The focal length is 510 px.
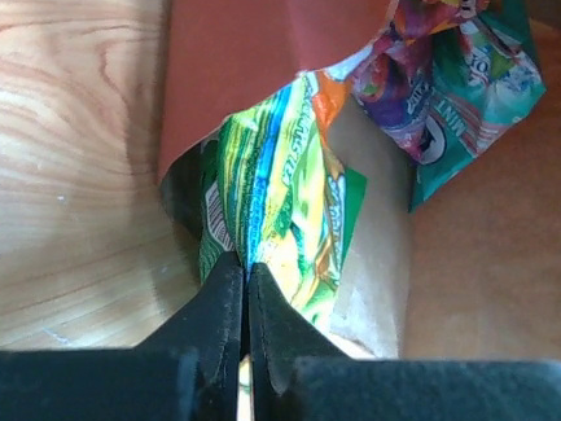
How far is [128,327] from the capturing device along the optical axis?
170 mm

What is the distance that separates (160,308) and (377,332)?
0.190m

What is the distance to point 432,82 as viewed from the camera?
35.8cm

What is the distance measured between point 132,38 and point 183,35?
0.071 feet

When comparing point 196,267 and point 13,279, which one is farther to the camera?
point 196,267

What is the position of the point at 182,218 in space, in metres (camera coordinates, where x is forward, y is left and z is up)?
(0.194, 0.038, -0.003)

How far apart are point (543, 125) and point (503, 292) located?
0.125 m

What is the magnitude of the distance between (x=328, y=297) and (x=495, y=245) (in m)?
0.183

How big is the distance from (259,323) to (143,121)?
0.358 ft

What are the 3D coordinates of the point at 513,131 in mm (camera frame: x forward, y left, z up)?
(366, -164, 56)

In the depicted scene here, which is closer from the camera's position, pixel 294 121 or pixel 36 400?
pixel 36 400

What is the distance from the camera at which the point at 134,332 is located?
0.172m

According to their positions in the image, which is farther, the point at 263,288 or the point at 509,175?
the point at 509,175

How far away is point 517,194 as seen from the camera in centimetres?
34.1

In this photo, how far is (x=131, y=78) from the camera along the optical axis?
0.174m

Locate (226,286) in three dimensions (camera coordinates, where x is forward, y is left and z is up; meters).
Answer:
(0.115, 0.012, -0.017)

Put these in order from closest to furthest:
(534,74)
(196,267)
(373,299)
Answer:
(196,267)
(534,74)
(373,299)

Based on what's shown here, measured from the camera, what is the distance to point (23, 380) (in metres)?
0.032

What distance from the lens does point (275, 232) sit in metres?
0.154

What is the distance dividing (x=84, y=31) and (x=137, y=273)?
8.3 cm

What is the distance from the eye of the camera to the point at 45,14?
0.147 meters

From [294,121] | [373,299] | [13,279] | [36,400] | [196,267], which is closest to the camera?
[36,400]

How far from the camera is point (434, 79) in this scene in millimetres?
358
